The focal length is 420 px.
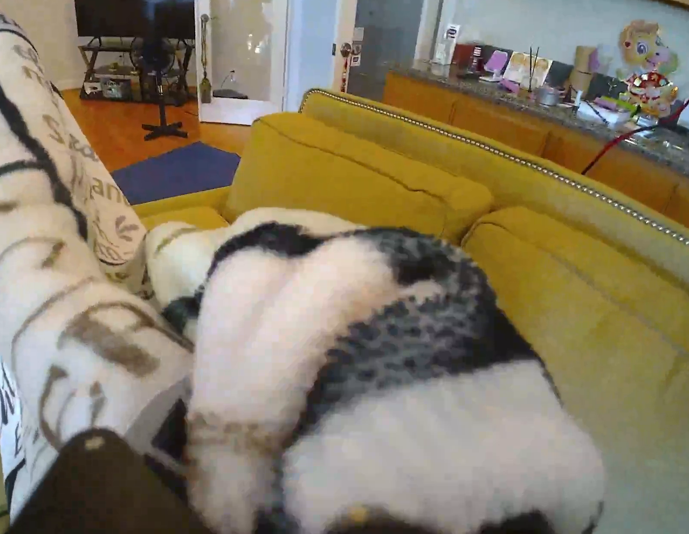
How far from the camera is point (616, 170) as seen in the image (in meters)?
1.372

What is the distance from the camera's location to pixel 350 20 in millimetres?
1928

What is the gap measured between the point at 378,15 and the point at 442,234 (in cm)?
194.4

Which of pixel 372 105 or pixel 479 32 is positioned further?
pixel 479 32

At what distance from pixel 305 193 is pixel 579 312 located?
0.535 meters

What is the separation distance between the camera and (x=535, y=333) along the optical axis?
57.6 centimetres

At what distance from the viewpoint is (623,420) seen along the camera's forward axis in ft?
1.609

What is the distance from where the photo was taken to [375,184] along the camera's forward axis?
2.545ft

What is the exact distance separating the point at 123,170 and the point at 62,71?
2.639 m

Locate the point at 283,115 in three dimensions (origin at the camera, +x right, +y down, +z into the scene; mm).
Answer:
(-153, -397, 1069)

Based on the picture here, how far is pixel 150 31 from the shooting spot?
3.733m

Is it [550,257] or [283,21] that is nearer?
[550,257]

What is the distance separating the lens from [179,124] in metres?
3.524

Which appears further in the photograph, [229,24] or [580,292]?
[229,24]

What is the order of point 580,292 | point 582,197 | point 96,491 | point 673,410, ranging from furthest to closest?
point 582,197 → point 580,292 → point 673,410 → point 96,491

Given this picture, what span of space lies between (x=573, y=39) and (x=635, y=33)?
0.275 meters

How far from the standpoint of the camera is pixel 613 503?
0.479m

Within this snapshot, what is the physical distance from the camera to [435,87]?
1782 millimetres

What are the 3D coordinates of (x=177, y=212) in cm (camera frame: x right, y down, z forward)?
(-40.6, -13.4, 98.3)

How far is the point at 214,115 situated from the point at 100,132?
104.9cm

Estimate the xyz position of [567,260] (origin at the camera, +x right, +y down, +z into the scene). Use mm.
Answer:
(309, -7, 594)

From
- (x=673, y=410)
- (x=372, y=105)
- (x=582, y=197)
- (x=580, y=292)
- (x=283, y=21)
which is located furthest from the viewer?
(x=283, y=21)

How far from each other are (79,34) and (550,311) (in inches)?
206.22
